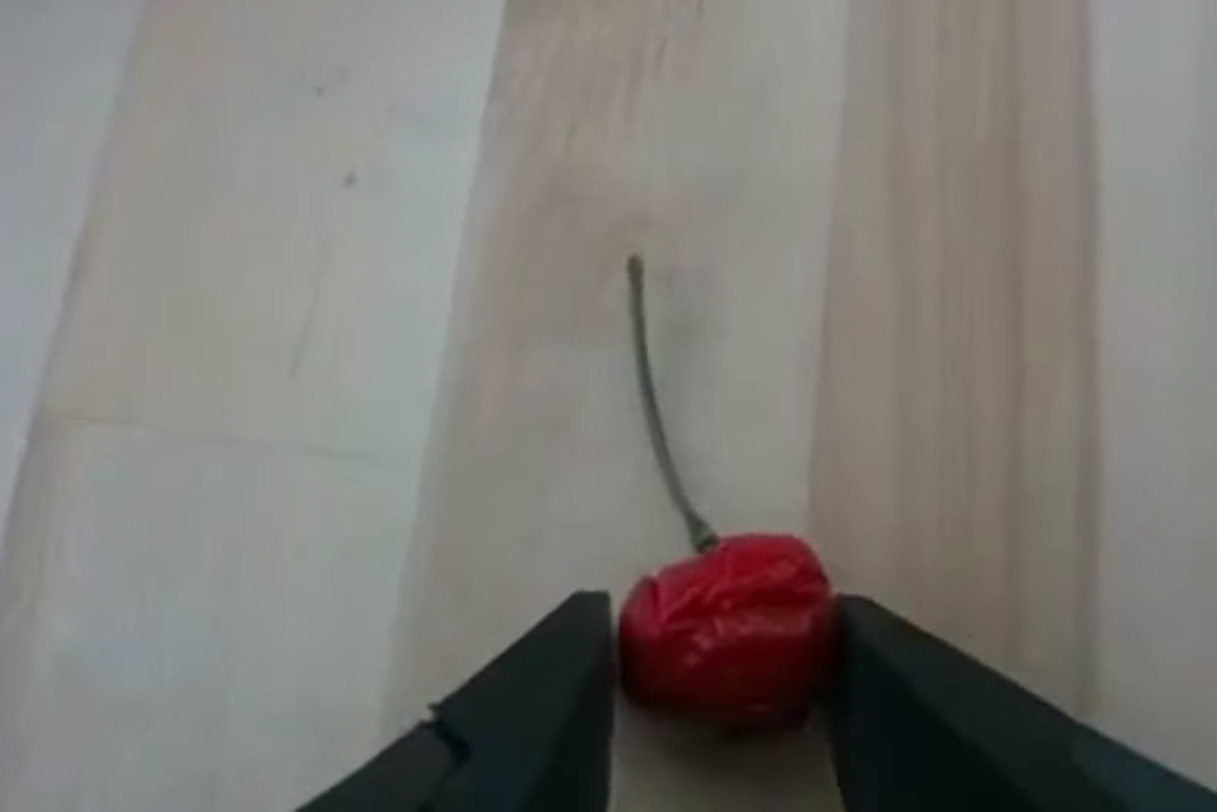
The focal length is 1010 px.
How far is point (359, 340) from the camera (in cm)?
11.8
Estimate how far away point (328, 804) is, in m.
0.06
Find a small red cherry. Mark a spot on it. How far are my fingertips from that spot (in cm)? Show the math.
Where the fingertips would meet: at (721, 636), depth: about 11.0 cm
Small red cherry: at (720, 633), depth: about 10.1 cm
Ahead = object depth - fingertip depth = 10.1 - 11.0 = -0.9 cm
Right of the fingertips: about -0.1 cm
Down from the fingertips: about -0.2 cm
Total distance = sqrt(ahead^2 + right^2 + down^2) = sqrt((-0.9)^2 + (-0.1)^2 + (-0.2)^2) = 0.9 cm
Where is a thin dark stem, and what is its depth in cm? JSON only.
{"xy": [661, 424], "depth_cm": 11.7}
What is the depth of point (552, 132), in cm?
12.4
